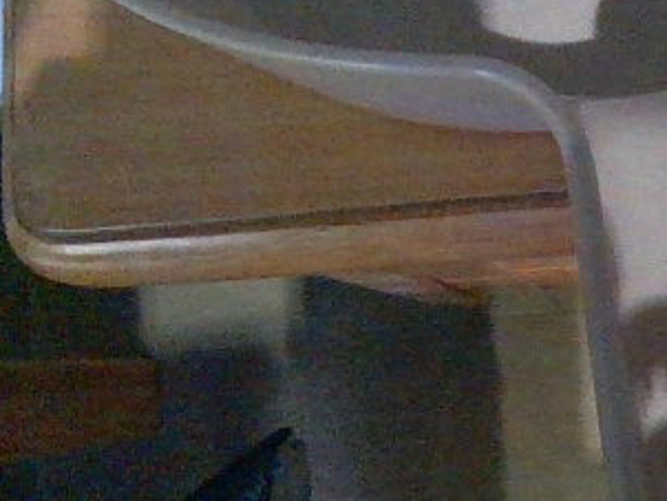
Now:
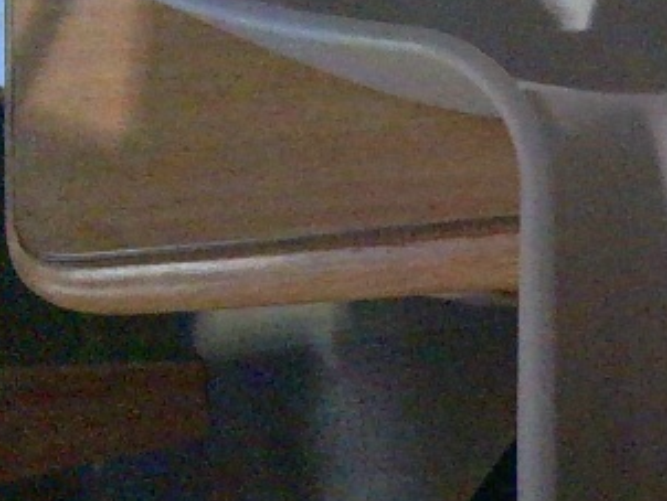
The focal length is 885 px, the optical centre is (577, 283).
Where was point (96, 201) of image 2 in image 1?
[88, 183]
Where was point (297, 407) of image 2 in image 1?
[247, 404]
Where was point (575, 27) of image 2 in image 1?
[514, 38]
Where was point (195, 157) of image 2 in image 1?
[179, 145]
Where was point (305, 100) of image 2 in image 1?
[278, 97]
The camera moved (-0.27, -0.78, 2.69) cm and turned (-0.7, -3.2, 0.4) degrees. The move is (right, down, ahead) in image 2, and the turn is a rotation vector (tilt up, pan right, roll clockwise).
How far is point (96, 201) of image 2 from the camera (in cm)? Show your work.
Match in image 1: (88, 183)
Lens distortion: small
With the camera's turn undone = (88, 183) rotated by (0.7, 3.2, -0.4) degrees = (149, 178)
Parallax in x = 149 - 96 = 53 px
Pixels from centre = 149 - 577 = -428 px
Depth = (focal length * move right - pixels from centre * move ahead) / parallax = (885 * (-0.27) - (-428) * 2.69) / 53 = (-238.95 - (-1151.32)) / 53 = 912.37 / 53 = 17.2 cm
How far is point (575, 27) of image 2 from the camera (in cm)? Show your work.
Match in image 1: (514, 38)
Lens distortion: small
With the camera's turn undone = (514, 38) rotated by (0.7, 3.2, -0.4) degrees = (562, 27)
Parallax in x = 562 - 575 = -13 px
Pixels from centre = 562 - 577 = -15 px
Depth = (focal length * move right - pixels from centre * move ahead) / parallax = (885 * (-0.27) - (-15) * 2.69) / (-13) = (-238.95 - (-40.35)) / (-13) = -198.6 / (-13) = 15.3 cm
